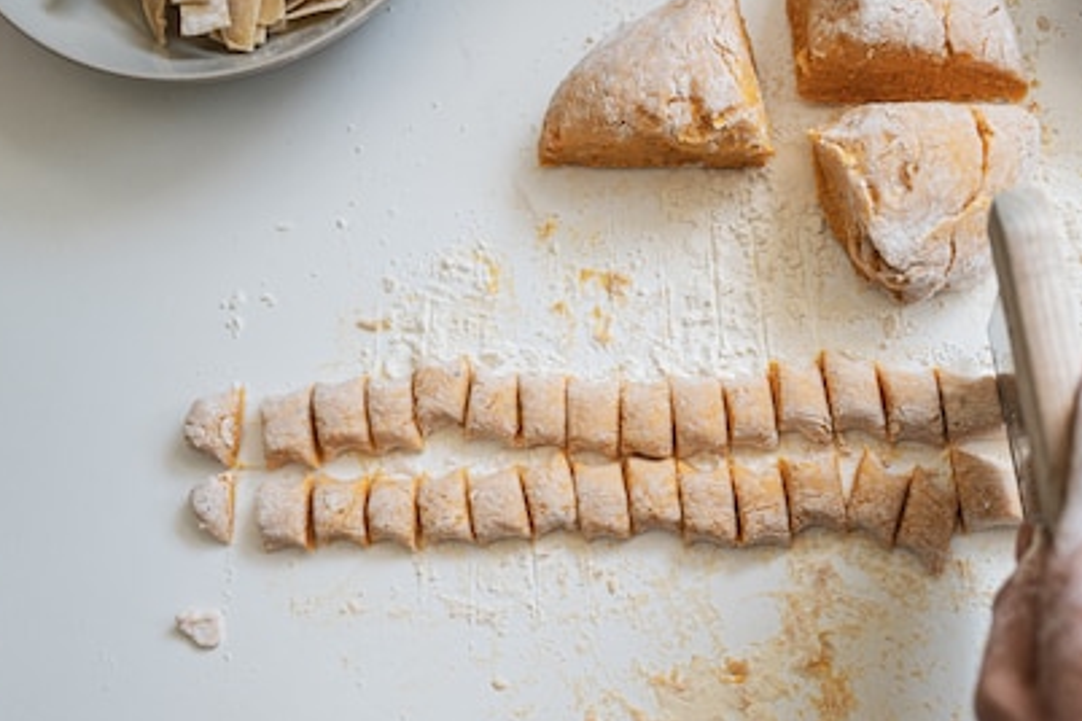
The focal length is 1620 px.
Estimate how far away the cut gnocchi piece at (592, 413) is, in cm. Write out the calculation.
Endpoints: (592, 380), (592, 454)
Real size ≈ 2.5 cm
Size in pixels = 454 - 380 = 74 px
Depth = focal length · real size / size in pixels = 1620 · 2.5 / 74 = 54.7 cm
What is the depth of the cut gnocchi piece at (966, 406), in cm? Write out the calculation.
Endpoints: (944, 370), (954, 442)
Real size ≈ 2.5 cm
Size in pixels = √((954 - 944)² + (442 - 370)²) = 73 px
Depth = focal length · real size / size in pixels = 1620 · 2.5 / 73 = 55.5 cm
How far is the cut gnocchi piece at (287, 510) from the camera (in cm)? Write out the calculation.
Endpoints: (284, 472), (284, 549)
Real size ≈ 2.6 cm
Size in pixels = 549 - 472 = 77 px
Depth = focal length · real size / size in pixels = 1620 · 2.6 / 77 = 54.7 cm
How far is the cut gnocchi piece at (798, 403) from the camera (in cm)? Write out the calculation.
Endpoints: (798, 362), (810, 443)
Real size ≈ 2.8 cm
Size in pixels = √((810 - 798)² + (443 - 362)²) = 82 px
Depth = focal length · real size / size in pixels = 1620 · 2.8 / 82 = 55.3 cm
